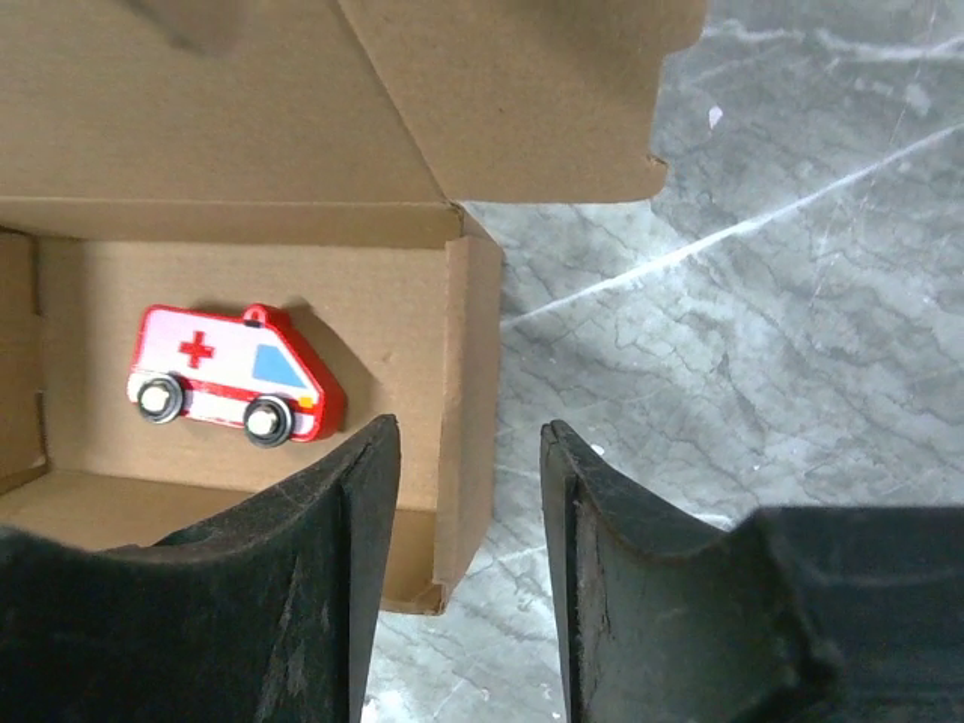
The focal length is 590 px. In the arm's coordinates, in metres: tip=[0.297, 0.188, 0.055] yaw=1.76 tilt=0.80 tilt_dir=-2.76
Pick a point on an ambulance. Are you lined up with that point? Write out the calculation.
Ambulance: at (246, 372)
Spot straight below the gripper: (487, 417)
Error right in the picture ≈ -0.083 m
Error up in the picture ≈ 0.008 m
Picture right, in the arm's axes = (cos(yaw), sin(yaw)) = (cos(1.76), sin(1.76)) = (-0.188, 0.982)
Picture up, in the arm's axes = (-sin(yaw), cos(yaw)) = (-0.982, -0.188)
Move = error right * picture right + error up * picture up = -0.083 * (-0.188, 0.982) + 0.008 * (-0.982, -0.188) = (0.008, -0.083) m
Goal = tip + move = (0.297, 0.188) + (0.008, -0.083) = (0.305, 0.105) m
Distance to move = sqrt(0.008^2 + (-0.083)^2) = 0.083 m
Lined up (within 0.02 m)? 0.083 >= 0.02, so no
